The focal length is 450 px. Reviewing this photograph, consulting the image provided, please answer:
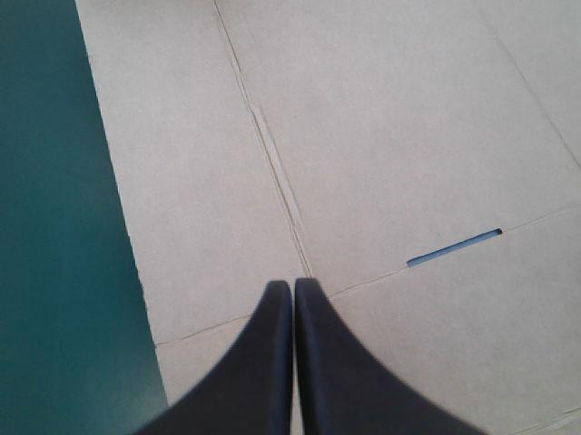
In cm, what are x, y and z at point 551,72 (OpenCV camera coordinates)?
(17.5, -8.1, 30.0)

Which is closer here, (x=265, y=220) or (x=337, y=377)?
(x=337, y=377)

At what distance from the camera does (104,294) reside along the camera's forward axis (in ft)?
0.960

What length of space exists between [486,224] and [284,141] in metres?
0.138

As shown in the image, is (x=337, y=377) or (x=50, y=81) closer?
(x=337, y=377)

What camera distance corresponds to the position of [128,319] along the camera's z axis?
0.939ft

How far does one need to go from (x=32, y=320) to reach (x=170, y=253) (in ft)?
0.320

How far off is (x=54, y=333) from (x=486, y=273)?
0.882 ft

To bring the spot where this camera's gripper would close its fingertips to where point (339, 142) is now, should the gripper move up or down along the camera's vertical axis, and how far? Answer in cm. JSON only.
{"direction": "up", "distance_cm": 6.7}

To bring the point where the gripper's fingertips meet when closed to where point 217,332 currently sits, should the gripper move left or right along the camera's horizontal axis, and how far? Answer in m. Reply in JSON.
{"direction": "left", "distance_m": 0.044}

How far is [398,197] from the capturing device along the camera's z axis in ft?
0.940

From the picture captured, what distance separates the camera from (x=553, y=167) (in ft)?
0.922

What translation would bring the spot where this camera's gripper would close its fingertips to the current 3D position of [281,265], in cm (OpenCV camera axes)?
(-0.5, 1.3, 16.3)

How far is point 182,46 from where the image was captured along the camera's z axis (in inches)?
13.34

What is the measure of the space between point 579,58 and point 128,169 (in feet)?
1.028

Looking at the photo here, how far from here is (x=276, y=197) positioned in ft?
0.974

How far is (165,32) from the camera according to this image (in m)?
0.345

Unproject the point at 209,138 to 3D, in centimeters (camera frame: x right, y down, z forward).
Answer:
(-5.4, -4.0, 31.5)

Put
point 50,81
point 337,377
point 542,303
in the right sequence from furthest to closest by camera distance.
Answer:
point 50,81 > point 542,303 > point 337,377

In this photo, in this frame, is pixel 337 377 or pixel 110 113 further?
pixel 110 113

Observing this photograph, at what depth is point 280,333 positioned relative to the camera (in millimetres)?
88

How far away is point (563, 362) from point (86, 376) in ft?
0.907

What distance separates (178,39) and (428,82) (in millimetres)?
186

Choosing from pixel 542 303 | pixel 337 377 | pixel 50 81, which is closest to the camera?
pixel 337 377

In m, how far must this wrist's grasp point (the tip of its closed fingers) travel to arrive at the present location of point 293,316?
0.023

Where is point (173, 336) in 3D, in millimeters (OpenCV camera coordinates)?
(-70, 87, 278)

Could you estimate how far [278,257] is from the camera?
0.935 feet
